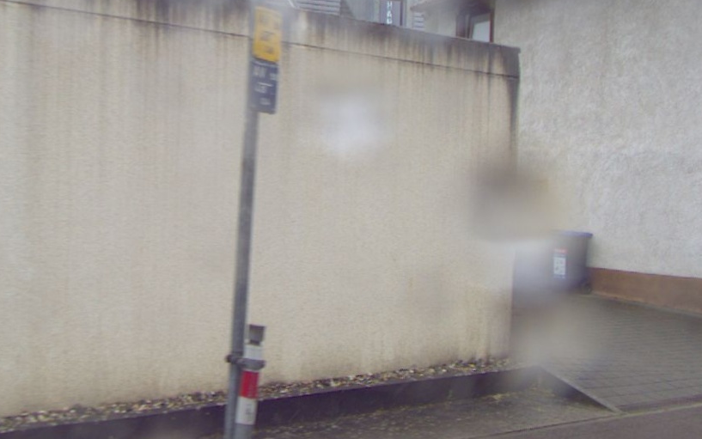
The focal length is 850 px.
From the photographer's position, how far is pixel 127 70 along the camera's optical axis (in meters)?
4.87

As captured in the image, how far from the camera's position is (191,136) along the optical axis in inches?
204

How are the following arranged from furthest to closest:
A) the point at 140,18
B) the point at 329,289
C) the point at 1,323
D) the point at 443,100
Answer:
the point at 443,100
the point at 329,289
the point at 140,18
the point at 1,323

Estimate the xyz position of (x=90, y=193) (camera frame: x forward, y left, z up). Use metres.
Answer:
(4.75, 1.50, 0.14)

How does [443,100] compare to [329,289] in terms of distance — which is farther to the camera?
[443,100]

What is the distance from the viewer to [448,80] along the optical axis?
6737mm

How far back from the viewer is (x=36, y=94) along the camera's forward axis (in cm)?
448

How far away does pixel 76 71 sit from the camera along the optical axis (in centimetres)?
465

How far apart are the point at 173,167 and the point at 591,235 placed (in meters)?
9.96

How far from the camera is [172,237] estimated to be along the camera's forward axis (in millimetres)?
5128

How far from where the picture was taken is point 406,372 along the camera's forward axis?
6541 millimetres

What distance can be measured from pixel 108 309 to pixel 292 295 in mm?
1387

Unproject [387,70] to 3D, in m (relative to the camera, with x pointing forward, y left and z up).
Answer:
(6.31, -0.24, 1.04)

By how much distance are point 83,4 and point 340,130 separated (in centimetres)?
209

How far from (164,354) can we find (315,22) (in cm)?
240

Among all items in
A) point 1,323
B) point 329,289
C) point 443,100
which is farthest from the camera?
point 443,100

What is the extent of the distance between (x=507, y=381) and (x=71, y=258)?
371 centimetres

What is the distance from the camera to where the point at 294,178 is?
580 centimetres

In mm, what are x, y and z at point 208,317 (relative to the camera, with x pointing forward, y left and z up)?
(5296, 903, -599)

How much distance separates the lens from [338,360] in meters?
6.10

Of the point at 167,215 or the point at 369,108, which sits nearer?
the point at 167,215

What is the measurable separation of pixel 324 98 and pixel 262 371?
1.85 m

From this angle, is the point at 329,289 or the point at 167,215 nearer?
the point at 167,215
